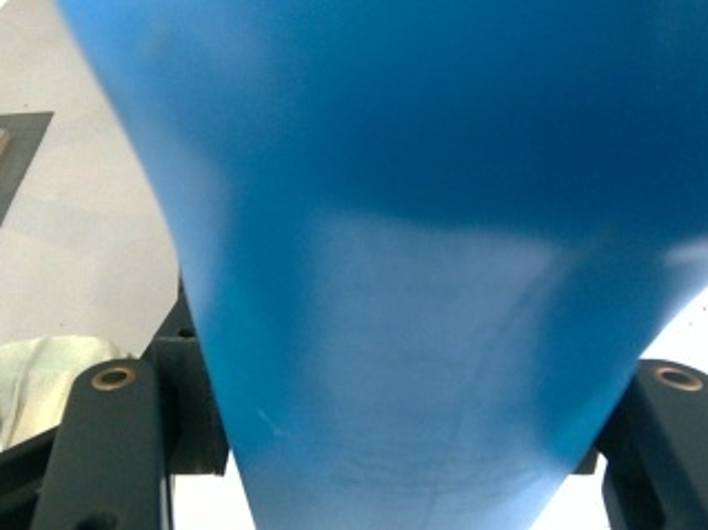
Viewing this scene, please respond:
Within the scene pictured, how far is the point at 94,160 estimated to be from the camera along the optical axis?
4.508ft

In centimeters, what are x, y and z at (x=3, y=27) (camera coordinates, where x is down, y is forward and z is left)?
(-103.5, 196.5, 152.4)

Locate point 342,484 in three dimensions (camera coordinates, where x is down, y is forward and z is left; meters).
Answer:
(0.033, 0.073, 0.002)

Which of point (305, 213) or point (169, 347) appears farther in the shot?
point (169, 347)

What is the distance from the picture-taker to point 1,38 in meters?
1.898

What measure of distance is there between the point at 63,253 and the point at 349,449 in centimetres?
127.8

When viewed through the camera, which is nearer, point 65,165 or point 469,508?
point 469,508

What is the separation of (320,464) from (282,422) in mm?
10

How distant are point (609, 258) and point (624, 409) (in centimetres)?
4.2

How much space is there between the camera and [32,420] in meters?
0.321

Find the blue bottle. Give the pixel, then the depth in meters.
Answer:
(425, 253), 0.044 meters

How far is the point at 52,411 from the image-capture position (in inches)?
12.91

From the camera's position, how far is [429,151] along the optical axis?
38 mm

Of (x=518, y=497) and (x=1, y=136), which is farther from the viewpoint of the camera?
(x=1, y=136)

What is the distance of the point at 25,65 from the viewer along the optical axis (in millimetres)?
1749

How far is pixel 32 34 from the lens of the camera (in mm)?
1928

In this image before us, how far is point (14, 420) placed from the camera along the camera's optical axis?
1.040 ft

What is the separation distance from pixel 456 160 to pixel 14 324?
47.67 inches
